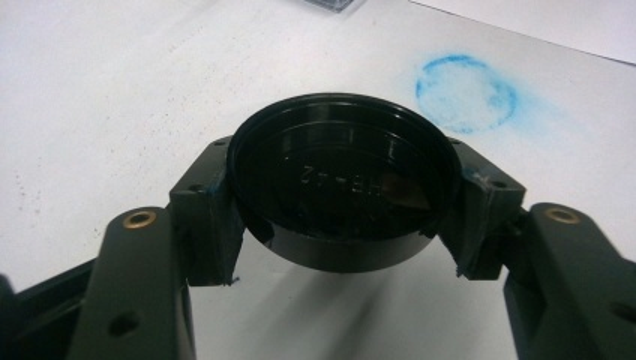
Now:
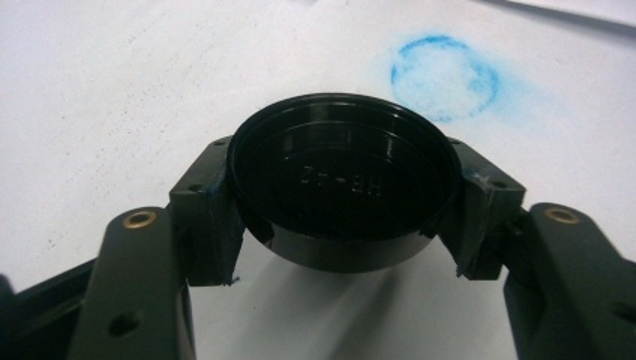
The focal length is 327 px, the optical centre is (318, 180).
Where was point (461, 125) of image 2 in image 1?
[481, 136]
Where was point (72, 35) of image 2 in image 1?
[116, 43]
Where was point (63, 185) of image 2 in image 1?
[108, 179]
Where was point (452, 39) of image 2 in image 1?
[472, 59]
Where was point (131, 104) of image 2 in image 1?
[171, 107]
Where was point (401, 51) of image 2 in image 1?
[425, 68]
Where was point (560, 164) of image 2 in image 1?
[574, 174]
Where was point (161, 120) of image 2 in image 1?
[200, 123]
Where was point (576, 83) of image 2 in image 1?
[588, 102]
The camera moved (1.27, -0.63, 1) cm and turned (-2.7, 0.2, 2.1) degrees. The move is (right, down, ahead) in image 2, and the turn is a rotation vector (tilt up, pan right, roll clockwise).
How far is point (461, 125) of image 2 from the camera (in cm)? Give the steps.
Same point in image 1: (481, 136)
Lens distortion: small
With the camera's turn undone = (481, 136) rotated by (2.7, -0.2, -2.1) degrees = (479, 114)
Disparity in x = 479 - 461 = 18 px
Pixels from centre = 479 - 318 = 161 px
Depth = (focal length * move right - pixels from centre * move ahead) / disparity = (327 * 1.27 - 161 * 1) / 18 = (415.29 - 161) / 18 = 254.29 / 18 = 14.1 cm
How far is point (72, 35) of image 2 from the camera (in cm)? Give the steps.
Same point in image 1: (116, 43)
Lens distortion: small
With the camera's turn undone = (116, 43) rotated by (2.7, -0.2, -2.1) degrees = (105, 32)
Disparity in x = 105 - 72 = 33 px
Pixels from centre = 105 - 318 = -213 px
Depth = (focal length * move right - pixels from centre * move ahead) / disparity = (327 * 1.27 - (-213) * 1) / 33 = (415.29 - (-213)) / 33 = 628.29 / 33 = 19.0 cm
